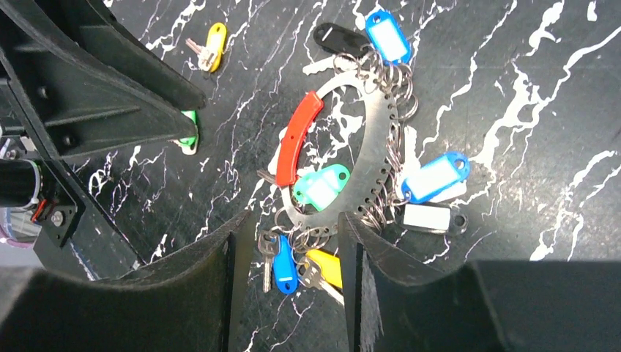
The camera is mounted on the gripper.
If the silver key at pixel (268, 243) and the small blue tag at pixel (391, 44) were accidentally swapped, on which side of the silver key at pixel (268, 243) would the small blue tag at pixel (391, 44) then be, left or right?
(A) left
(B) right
A

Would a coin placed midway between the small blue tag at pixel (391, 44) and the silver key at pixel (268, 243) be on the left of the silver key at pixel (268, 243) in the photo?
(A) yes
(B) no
B

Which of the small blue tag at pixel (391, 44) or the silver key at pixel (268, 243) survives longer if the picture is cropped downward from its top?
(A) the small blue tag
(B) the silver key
B

